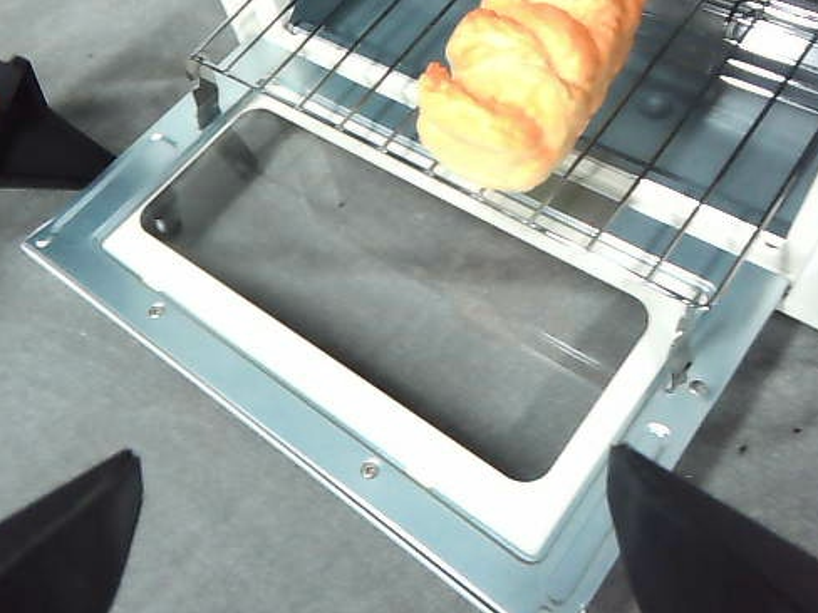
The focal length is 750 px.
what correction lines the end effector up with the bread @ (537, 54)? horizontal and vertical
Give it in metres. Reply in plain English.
The end effector points straight at the bread @ (537, 54) after shifting 0.056 m right and 0.054 m up.
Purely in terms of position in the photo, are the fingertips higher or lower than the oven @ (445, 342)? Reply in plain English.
In the photo, the fingertips appear lower than the oven @ (445, 342).
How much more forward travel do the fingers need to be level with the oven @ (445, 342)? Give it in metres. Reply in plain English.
In the gripper's forward direction, the gap from the tips to the oven @ (445, 342) measures 0.204 m.
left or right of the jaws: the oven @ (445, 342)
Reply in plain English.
The lateral correction needed for the oven @ (445, 342) is to the right.
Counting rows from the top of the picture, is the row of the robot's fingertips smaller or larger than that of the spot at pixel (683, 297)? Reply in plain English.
The row number is larger for the robot's fingertips.
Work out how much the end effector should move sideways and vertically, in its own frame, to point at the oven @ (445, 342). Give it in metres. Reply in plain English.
The alignment correction needed for the oven @ (445, 342) in gripper coordinates is 0.032 m right and 0.072 m down.
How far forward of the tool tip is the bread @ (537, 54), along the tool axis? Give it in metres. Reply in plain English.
The gripper's remaining advance to be level with the bread @ (537, 54) is 0.172 m.
